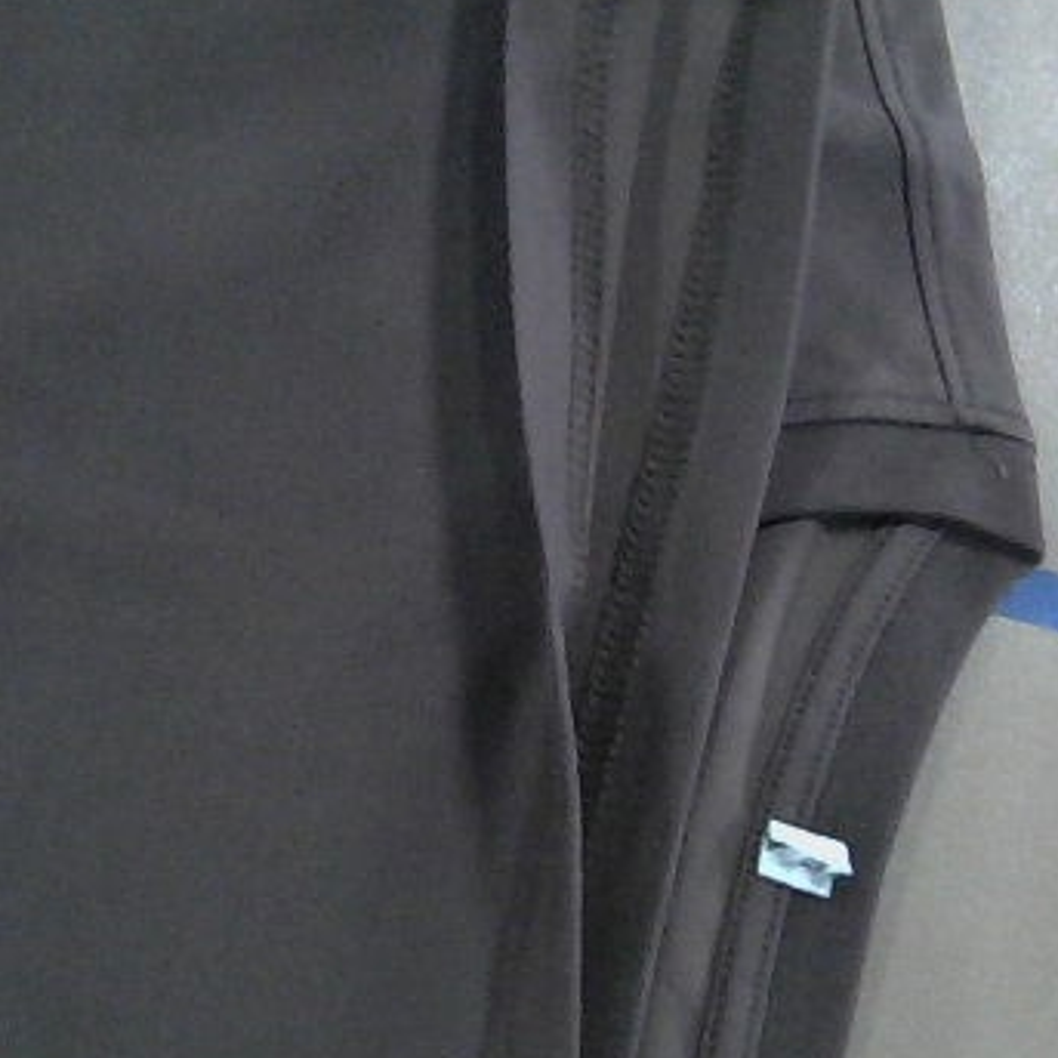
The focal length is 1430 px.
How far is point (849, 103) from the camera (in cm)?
25.0
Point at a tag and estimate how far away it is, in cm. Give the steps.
Position in the image: (797, 859)
Opposite edges: (763, 846), (848, 875)
Size in pixels = √((848 - 763)² + (875 - 846)²) = 90 px
Actual size ≈ 1.4 cm
Depth = focal length · actual size / size in pixels = 1430 · 1.4 / 90 = 22.2 cm
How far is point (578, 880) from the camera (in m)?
0.225
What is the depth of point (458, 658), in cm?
23.0
